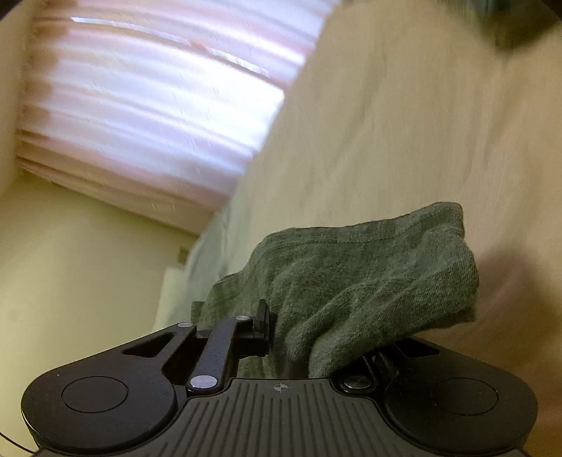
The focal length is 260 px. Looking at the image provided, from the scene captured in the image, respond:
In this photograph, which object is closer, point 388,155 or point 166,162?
point 388,155

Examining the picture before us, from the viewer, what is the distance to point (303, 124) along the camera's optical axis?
0.64 meters

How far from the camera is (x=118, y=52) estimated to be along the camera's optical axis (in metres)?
1.03

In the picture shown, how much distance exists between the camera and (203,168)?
1.70 meters

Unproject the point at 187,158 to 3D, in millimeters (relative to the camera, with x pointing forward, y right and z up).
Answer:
(1631, -611, 601)

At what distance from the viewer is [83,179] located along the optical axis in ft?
5.23

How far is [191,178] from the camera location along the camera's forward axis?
173.6 cm

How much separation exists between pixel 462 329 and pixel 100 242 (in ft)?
6.88

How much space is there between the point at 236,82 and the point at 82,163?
1290 mm

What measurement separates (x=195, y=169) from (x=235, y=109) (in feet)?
1.67

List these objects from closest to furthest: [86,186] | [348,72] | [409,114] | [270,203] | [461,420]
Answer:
[461,420], [409,114], [348,72], [270,203], [86,186]

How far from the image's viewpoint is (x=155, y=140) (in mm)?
1507

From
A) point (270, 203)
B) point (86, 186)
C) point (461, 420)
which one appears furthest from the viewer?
point (86, 186)

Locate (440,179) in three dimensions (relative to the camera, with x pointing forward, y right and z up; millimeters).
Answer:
(217, 161, 67)

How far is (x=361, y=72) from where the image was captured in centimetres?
40.0

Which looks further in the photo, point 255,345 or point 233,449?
point 255,345

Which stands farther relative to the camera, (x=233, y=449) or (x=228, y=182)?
(x=228, y=182)

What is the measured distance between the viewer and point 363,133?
36.8 cm

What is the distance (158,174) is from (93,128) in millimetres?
624

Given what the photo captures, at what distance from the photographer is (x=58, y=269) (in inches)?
54.70

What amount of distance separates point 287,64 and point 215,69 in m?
0.42

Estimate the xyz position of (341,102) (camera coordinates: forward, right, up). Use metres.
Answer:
(0.458, 0.127, 0.289)

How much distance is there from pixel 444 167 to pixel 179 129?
1.64m
